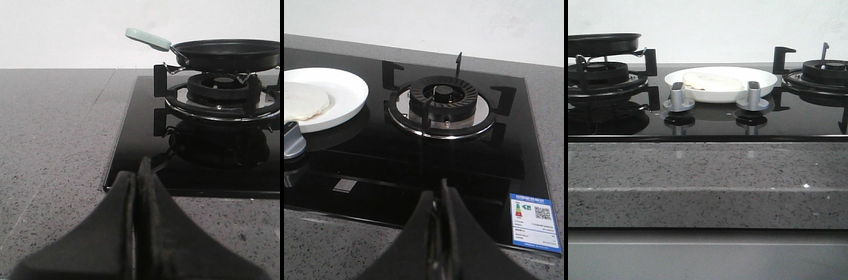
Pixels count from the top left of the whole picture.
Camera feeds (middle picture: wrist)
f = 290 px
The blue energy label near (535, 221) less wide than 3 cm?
Nope
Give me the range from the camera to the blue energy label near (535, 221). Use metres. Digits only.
0.302
